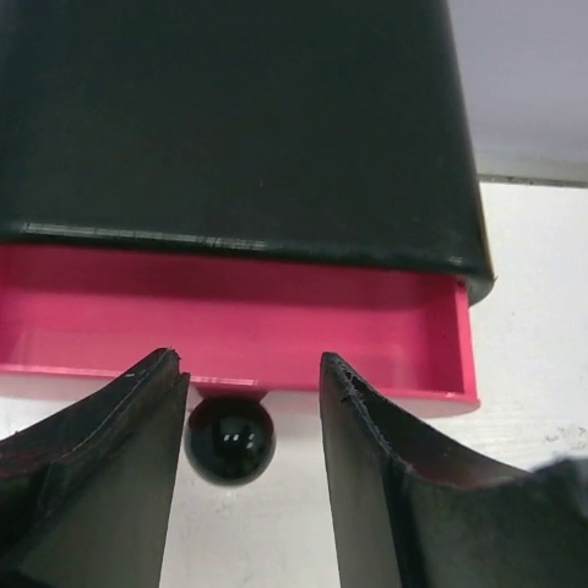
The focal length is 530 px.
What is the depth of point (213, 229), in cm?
16.2
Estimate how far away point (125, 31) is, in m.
0.18
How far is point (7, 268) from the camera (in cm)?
17.8
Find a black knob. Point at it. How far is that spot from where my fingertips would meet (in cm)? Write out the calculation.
Where the fingertips would meet: pixel (248, 361), depth ~ 14.9 cm
Black knob: pixel (232, 441), depth ~ 16.9 cm
Ahead = object depth - fingertip depth = 16.9 - 14.9 = 2.0 cm
Right of the fingertips ~ -0.6 cm
Down from the fingertips ~ 2.8 cm
Total distance = sqrt(ahead**2 + right**2 + down**2) = sqrt(2.0**2 + (-0.6)**2 + 2.8**2) = 3.5 cm
